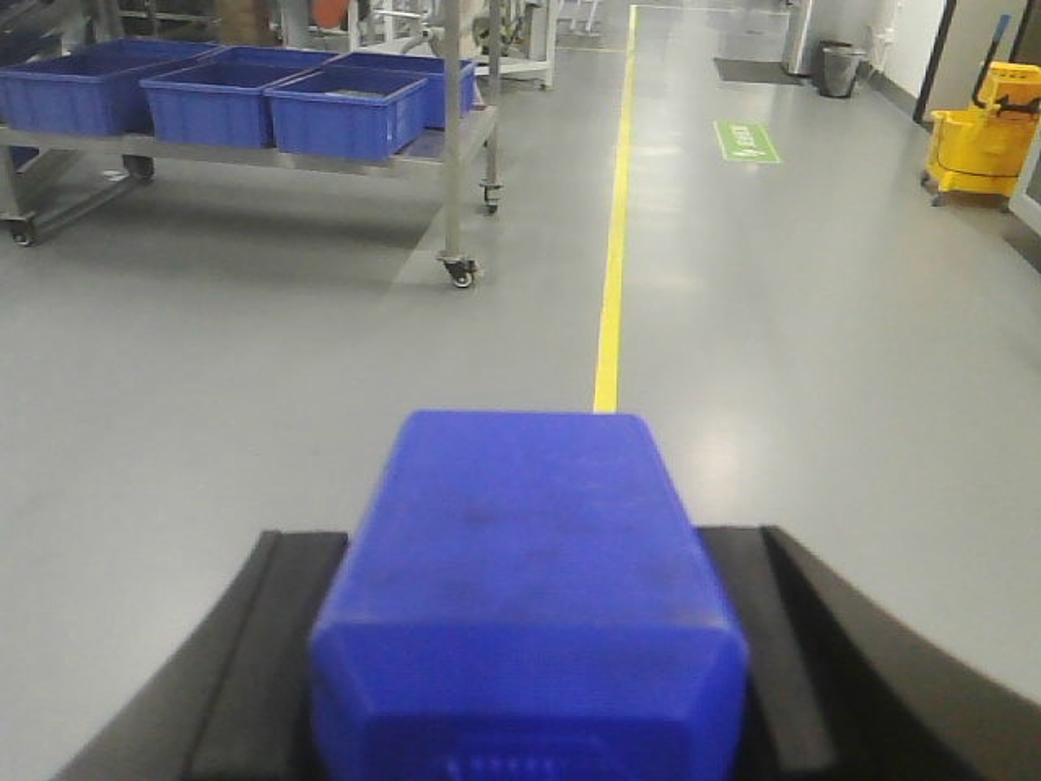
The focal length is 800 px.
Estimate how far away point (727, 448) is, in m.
1.848
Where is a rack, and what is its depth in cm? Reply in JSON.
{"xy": [439, 155], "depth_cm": 240.1}
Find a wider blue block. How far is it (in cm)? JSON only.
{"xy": [526, 619], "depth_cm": 7.6}
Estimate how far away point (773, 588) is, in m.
0.098
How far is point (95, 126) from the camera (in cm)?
236.3
